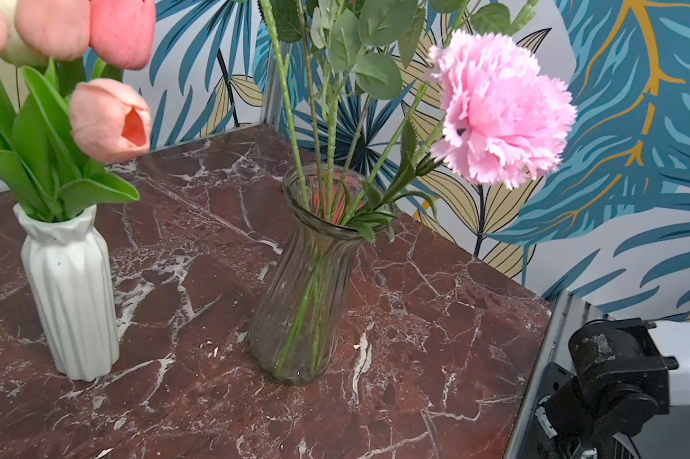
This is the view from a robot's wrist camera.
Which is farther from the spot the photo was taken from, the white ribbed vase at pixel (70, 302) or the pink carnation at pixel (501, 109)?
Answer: the white ribbed vase
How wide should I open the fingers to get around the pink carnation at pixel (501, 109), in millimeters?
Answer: 62mm
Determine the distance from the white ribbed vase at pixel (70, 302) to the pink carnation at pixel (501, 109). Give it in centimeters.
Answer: 32cm
